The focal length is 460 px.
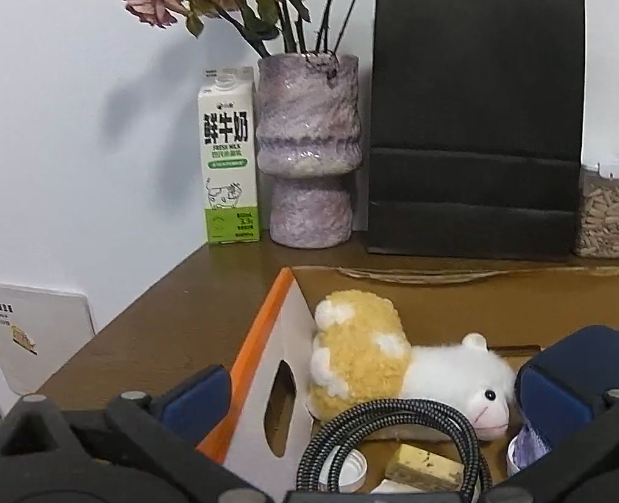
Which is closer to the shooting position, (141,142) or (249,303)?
(249,303)

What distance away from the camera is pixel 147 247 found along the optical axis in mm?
781

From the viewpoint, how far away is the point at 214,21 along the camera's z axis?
0.627 metres

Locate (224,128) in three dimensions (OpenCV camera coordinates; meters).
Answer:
(-0.114, -0.159, 0.574)

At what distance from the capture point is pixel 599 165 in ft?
1.509

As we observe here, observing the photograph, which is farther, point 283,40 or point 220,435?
point 283,40

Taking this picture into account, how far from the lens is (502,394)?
22.8 cm

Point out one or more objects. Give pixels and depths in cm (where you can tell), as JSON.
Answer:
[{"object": "dark blue pouch", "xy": [594, 384]}, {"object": "black paper bag", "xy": [475, 121], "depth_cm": 48.9}, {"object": "small yellow block", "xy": [425, 464], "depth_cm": 18.1}, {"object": "orange-edged cardboard box", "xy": [268, 329], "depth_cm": 25.0}, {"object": "coiled black cable", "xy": [393, 427]}, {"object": "milk carton", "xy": [230, 164], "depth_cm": 58.8}]

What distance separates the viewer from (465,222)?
0.521 metres

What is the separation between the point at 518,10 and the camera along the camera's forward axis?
433mm

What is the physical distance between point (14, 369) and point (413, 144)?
1.129 metres

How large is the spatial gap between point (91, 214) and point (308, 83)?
513 millimetres

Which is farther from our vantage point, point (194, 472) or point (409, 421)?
point (409, 421)

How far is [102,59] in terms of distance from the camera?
68.9 cm

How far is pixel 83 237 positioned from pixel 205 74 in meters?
0.431

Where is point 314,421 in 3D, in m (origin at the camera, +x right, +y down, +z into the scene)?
(0.001, 0.101, 0.260)

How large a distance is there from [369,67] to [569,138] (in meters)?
0.281

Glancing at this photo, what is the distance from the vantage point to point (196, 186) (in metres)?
0.720
